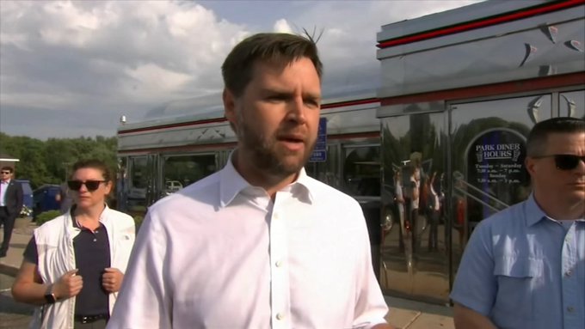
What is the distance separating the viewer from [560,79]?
4824 mm

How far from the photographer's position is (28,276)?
9.36ft

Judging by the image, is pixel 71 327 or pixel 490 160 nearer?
pixel 71 327

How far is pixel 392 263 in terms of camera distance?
20.2 ft

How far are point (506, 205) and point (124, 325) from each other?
176 inches

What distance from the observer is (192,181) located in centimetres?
1082

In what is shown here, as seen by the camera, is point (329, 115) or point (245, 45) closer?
point (245, 45)

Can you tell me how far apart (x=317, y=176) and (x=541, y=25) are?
407 centimetres

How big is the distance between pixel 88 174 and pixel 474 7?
4.16 meters

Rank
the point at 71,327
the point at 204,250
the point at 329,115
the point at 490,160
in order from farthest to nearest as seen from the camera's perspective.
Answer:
the point at 329,115 > the point at 490,160 > the point at 71,327 > the point at 204,250

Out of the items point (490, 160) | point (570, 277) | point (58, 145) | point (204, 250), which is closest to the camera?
point (204, 250)

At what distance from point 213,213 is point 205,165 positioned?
29.8 ft

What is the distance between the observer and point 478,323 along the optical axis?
231 cm

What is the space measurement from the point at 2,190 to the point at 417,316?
8.14 metres

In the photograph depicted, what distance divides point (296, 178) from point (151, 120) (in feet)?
36.9

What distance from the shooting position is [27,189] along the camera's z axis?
933 inches

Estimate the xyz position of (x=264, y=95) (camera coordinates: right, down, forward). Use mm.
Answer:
(-81, -199, 1556)

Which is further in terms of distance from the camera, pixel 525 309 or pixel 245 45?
pixel 525 309

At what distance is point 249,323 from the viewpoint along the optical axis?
149 centimetres

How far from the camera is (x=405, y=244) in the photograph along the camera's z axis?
19.8ft

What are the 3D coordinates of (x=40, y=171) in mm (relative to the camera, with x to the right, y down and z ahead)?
(-33693, 922, 72125)

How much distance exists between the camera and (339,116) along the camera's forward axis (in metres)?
7.99

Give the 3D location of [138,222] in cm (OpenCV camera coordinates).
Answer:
(-330, 125, 1152)
